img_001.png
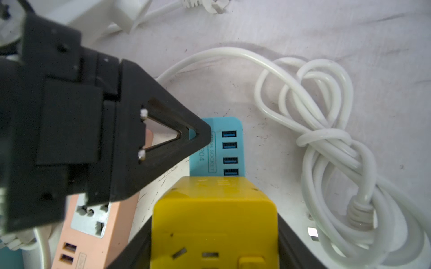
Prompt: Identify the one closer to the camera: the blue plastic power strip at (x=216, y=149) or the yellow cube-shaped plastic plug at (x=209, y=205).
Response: yellow cube-shaped plastic plug

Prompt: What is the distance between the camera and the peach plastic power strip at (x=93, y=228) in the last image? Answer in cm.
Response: 13.8

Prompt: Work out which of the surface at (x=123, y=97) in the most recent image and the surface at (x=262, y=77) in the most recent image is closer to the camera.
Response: surface at (x=123, y=97) in the most recent image

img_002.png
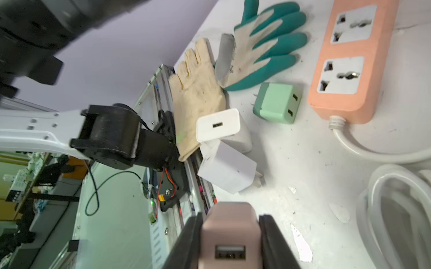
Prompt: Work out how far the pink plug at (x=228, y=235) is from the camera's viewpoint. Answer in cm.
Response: 8.3

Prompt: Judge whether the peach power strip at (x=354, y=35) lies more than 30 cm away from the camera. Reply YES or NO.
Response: NO.

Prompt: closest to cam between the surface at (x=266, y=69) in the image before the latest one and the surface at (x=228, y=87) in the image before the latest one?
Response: surface at (x=266, y=69) in the image before the latest one

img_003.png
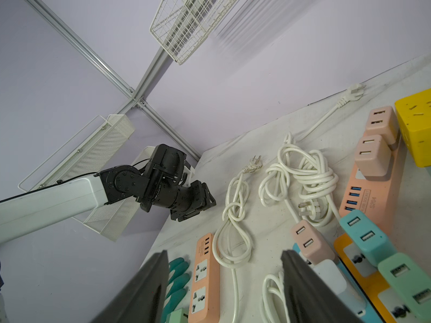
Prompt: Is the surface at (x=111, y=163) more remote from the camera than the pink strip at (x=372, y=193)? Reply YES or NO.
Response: YES.

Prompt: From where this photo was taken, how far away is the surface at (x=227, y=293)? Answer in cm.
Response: 34.0

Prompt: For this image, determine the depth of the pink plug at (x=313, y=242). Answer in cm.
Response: 20.9

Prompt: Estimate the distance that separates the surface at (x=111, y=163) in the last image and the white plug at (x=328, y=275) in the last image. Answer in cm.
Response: 75.7

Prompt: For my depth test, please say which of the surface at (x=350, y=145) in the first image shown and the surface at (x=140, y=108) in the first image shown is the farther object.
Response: surface at (x=350, y=145) in the first image shown

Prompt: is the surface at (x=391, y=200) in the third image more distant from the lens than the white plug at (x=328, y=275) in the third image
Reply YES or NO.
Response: YES.

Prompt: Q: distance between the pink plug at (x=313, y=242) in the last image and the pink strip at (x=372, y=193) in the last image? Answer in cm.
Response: 10.8

